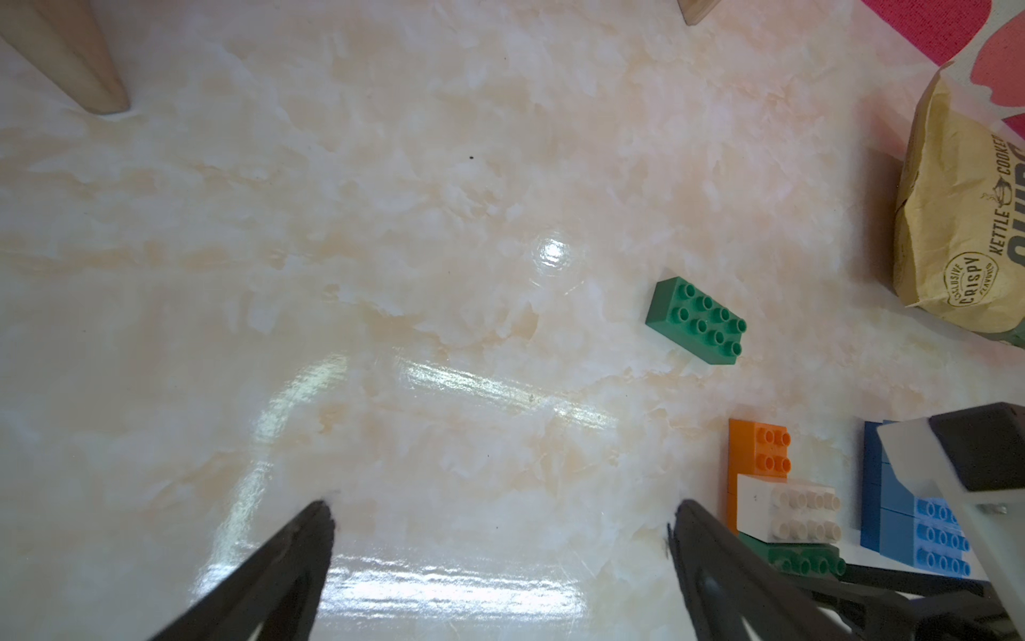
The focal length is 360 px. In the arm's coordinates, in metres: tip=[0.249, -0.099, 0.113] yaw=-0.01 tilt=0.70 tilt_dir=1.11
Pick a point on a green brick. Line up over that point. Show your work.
Green brick: at (688, 317)
Spot straight below the gripper: (439, 444)
Offset right in the image ~ 0.154 m
Offset up in the image ~ 0.069 m
Image right, in the arm's axes = (cos(yaw), sin(yaw)) = (cos(-0.01), sin(-0.01)) = (1.000, -0.010)
Image up, in the arm's axes = (-sin(yaw), cos(yaw)) = (0.010, 1.000)
Move = offset right * image right + offset up * image up = 0.154 * (1.000, -0.010) + 0.069 * (0.010, 1.000) = (0.155, 0.067) m
Goal = tip + move = (0.249, -0.099) + (0.155, 0.067) = (0.404, -0.032) m
Length of the move = sqrt(0.155**2 + 0.067**2) = 0.169 m
Lined up already (within 0.02 m)? 0.169 >= 0.02, so no
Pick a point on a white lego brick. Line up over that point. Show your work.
White lego brick: at (788, 510)
Spot straight below the gripper: (439, 444)
Offset right in the image ~ 0.206 m
Offset up in the image ~ -0.043 m
Image right, in the arm's axes = (cos(yaw), sin(yaw)) = (cos(-0.01), sin(-0.01)) = (1.000, -0.010)
Image up, in the arm's axes = (-sin(yaw), cos(yaw)) = (0.010, 1.000)
Move = offset right * image right + offset up * image up = 0.206 * (1.000, -0.010) + (-0.043) * (0.010, 1.000) = (0.206, -0.045) m
Goal = tip + move = (0.249, -0.099) + (0.206, -0.045) = (0.455, -0.144) m
Length of the move = sqrt(0.206**2 + (-0.045)**2) = 0.211 m
Lined up already (within 0.02 m)? 0.211 >= 0.02, so no
